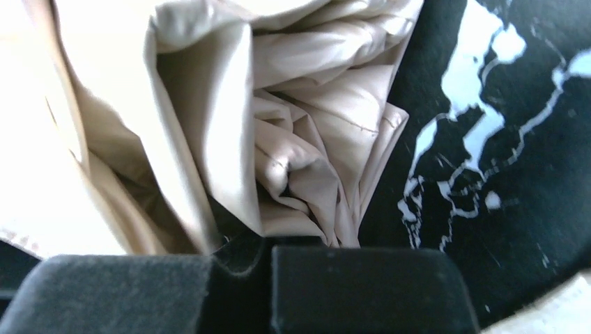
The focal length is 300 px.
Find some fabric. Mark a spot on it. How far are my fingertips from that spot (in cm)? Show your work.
Where the fingertips would meet: at (280, 205), depth: about 14.9 cm
Fabric: at (214, 97), depth: about 7.3 cm
Forward = object depth - fingertip depth = 7.3 - 14.9 = -7.6 cm
Right of the fingertips: about -1.2 cm
Down from the fingertips: about -3.5 cm
Straight-line distance = sqrt(forward^2 + right^2 + down^2) = sqrt((-7.6)^2 + (-1.2)^2 + (-3.5)^2) = 8.5 cm
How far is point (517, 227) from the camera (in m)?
0.086
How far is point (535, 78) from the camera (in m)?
0.076
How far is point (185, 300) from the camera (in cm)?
3.1
